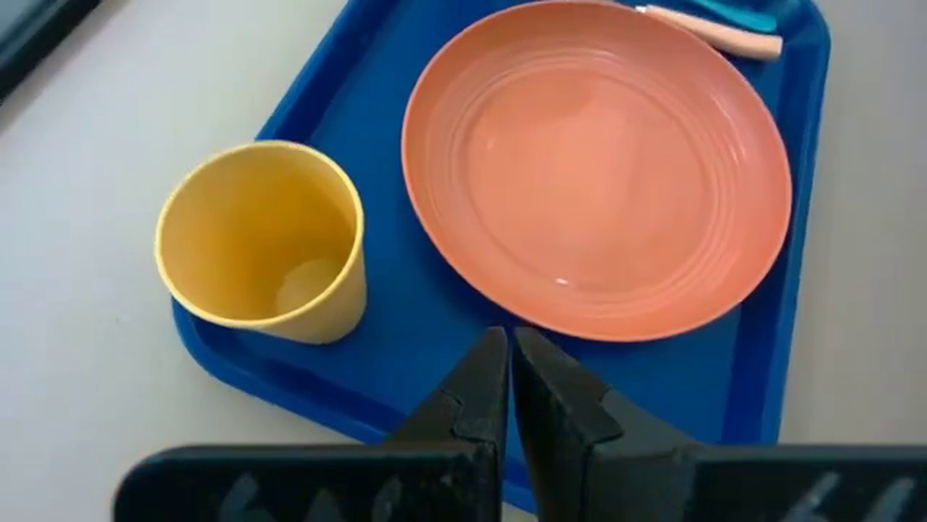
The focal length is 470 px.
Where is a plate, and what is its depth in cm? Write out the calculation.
Location: (597, 161)
Edge pixels: (418, 81), (772, 258)
Span in pixels = √((772 - 418)² + (258 - 81)²) = 396 px
True span ≈ 25.2 cm
Depth = focal length · true span / span in pixels = 470 · 25.2 / 396 = 29.9 cm
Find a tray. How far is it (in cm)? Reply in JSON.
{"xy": [703, 377], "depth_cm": 29.8}
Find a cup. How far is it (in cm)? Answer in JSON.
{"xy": [258, 251], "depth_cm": 26.3}
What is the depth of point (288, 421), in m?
0.271
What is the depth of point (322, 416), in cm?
25.8
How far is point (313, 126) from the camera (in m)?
0.337
